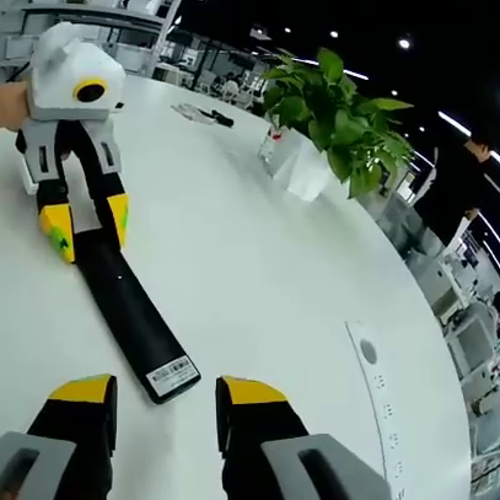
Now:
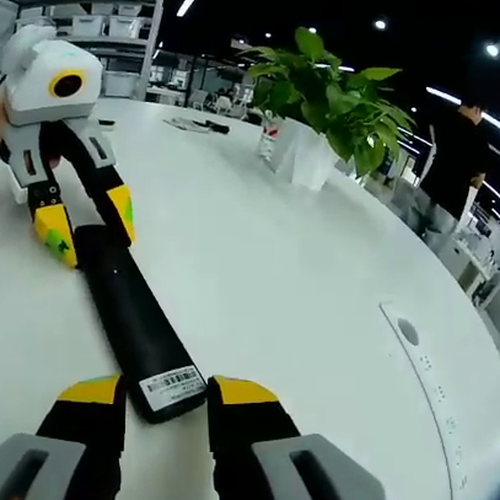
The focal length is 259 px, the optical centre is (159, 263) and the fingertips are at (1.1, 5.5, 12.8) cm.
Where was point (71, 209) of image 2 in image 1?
[75, 208]
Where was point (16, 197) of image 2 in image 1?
[26, 187]
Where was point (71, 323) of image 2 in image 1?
[71, 315]
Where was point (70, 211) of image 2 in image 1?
[74, 211]
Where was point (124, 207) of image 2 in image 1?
[121, 215]
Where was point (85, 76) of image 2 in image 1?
[108, 86]
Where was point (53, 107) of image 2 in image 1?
[73, 109]
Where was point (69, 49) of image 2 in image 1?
[96, 56]
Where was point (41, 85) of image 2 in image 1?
[66, 88]
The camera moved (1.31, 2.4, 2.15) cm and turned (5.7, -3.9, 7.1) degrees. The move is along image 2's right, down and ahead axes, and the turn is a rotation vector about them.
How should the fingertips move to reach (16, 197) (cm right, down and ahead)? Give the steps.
Same point in image 1: (26, 187)
Lens distortion: too large to triangulate
Depth by eye ≈ 17.2 cm
Right of the camera ≈ -11.0 cm
Down from the camera ≈ -5.1 cm
Offset = (right, down, depth) − fingertips = (-11.0, -5.1, 17.2) − (1.1, 5.5, 12.8) = (-12.1, -10.6, 4.4) cm
Between the fingers? no
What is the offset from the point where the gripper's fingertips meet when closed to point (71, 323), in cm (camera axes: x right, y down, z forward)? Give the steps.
Same point in image 1: (71, 315)
Lens distortion: small
With the camera's turn undone = (71, 315) rotated by (-5.7, 3.9, -7.1) degrees = (97, 351)
Shift in y = 351 − 323 = 28 px
Pixels from centre = 351 − 263 = 88 px
Depth = (focal length × move down − pixels from centre × move ahead) / shift = (259 × 2.4 − 88 × 2.15) / 28 = (621.6 − 189.2) / 28 = 432.4 / 28 = 15.4 cm
Right of the camera ≈ -5.6 cm
Down from the camera ≈ 3.8 cm
Offset = (right, down, depth) − fingertips = (-5.6, 3.8, 15.4) − (1.1, 5.5, 12.8) = (-6.7, -1.7, 2.6) cm
Between the fingers? no
